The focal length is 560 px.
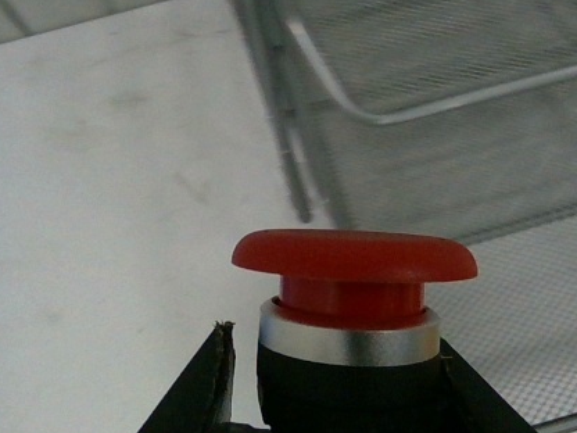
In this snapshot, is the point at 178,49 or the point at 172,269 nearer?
the point at 172,269

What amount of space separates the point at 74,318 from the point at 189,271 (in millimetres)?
86

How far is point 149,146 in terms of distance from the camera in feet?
1.51

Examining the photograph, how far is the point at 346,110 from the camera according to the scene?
9.44 inches

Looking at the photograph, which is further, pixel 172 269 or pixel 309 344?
pixel 172 269

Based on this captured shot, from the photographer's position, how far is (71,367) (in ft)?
1.19

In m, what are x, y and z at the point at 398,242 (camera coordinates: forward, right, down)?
(0.078, 0.015, 0.004)

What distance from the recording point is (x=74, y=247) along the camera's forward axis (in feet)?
1.35

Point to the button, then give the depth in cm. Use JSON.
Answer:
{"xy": [354, 301], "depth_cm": 8.0}

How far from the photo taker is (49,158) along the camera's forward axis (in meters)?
0.46

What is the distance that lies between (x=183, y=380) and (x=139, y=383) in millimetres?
298

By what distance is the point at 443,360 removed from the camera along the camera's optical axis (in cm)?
8.8

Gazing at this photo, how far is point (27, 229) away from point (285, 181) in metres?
0.20

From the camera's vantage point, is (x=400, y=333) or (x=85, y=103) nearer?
(x=400, y=333)

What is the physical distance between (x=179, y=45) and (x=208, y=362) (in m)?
0.49

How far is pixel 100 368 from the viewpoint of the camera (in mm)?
361

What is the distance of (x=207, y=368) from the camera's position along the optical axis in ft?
0.27

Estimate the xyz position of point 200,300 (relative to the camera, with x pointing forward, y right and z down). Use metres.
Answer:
(0.381, -0.061, 0.058)
